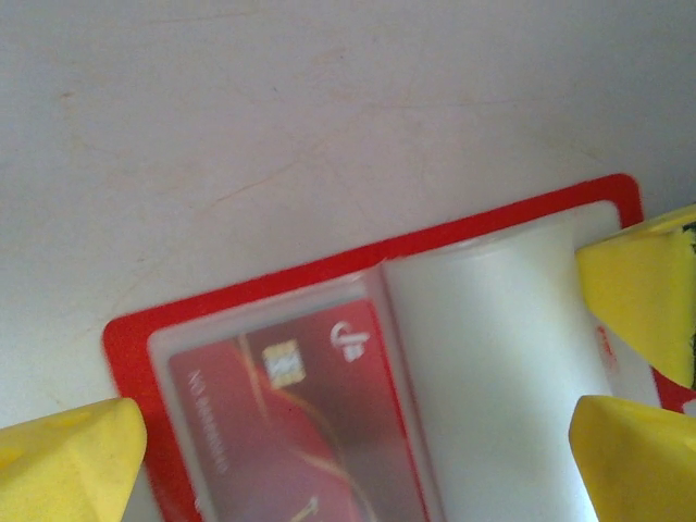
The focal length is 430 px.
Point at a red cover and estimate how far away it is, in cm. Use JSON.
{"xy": [126, 334], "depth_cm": 11.2}
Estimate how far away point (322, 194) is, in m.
0.119
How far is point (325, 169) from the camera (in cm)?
11.9
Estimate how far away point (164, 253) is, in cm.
11.4
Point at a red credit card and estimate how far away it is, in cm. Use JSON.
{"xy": [290, 408], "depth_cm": 11.9}
